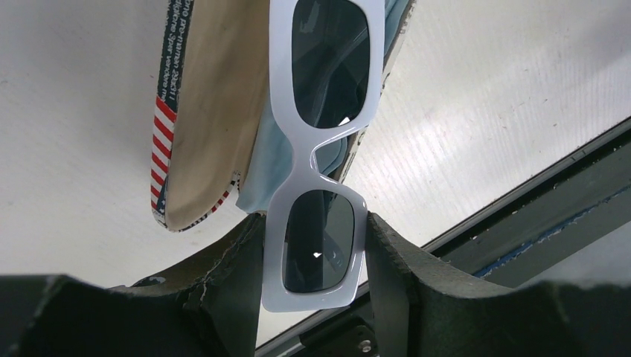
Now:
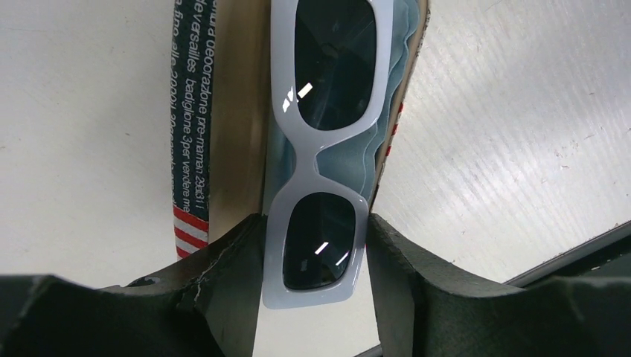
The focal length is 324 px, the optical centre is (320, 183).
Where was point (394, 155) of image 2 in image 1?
[387, 111]
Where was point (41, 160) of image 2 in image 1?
[50, 100]
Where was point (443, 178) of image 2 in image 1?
[420, 134]
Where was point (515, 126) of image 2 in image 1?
[475, 92]
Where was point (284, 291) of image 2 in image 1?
moved
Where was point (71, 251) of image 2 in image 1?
[66, 203]
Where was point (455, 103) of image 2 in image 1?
[437, 70]
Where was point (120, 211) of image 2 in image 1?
[129, 159]
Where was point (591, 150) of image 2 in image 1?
[522, 115]
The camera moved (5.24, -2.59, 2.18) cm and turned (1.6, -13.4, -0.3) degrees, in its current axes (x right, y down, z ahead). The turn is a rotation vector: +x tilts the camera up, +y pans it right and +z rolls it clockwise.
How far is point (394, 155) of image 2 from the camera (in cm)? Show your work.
In image 1: (387, 111)
Lens distortion: small
Corrected for the turn = (387, 111) rotated by (-1.6, 13.4, 0.3) degrees = (471, 116)
Disparity in x = 471 - 394 = 77 px
Pixels from centre = 471 - 320 = 151 px
Depth = (focal length * move right - pixels from centre * move ahead) / disparity = (324 * 5.24 - 151 * 2.18) / 77 = (1697.76 - 329.18) / 77 = 1368.58 / 77 = 17.8 cm
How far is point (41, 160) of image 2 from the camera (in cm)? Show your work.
In image 1: (50, 100)
Lens distortion: small
Corrected for the turn = (50, 100) rotated by (-1.6, 13.4, 0.3) degrees = (161, 120)
Disparity in x = 161 - 41 = 120 px
Pixels from centre = 161 - 320 = -159 px
Depth = (focal length * move right - pixels from centre * move ahead) / disparity = (324 * 5.24 - (-159) * 2.18) / 120 = (1697.76 - (-346.62)) / 120 = 2044.38 / 120 = 17.0 cm
